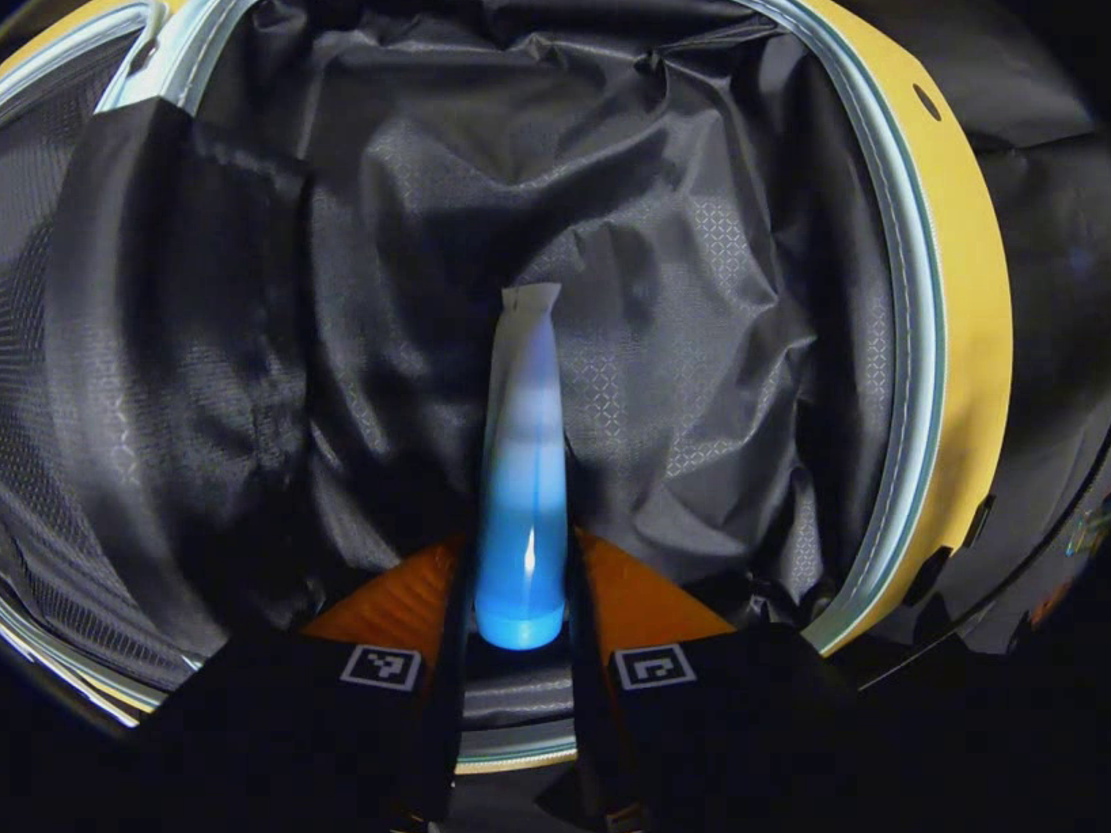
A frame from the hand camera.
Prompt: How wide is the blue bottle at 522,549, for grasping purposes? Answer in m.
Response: 0.022

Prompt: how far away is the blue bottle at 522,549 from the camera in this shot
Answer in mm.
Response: 108

